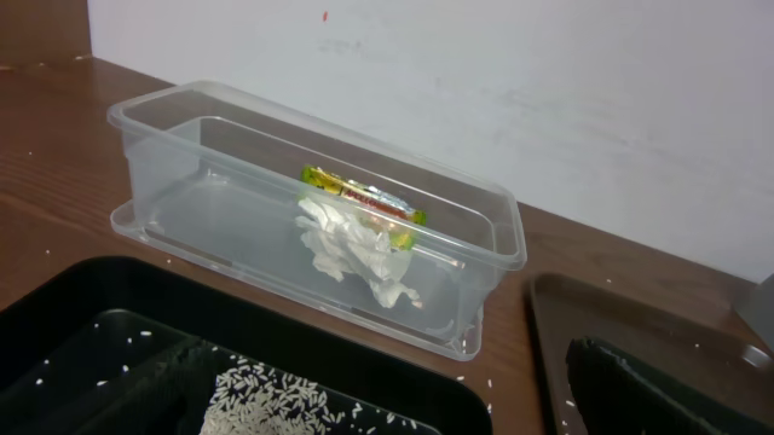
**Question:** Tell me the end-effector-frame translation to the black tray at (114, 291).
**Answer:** left: 7.2 inches / down: 3.3 inches / forward: 5.4 inches

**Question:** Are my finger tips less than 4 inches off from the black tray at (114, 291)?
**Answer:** no

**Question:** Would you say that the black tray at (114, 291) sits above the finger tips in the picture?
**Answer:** yes

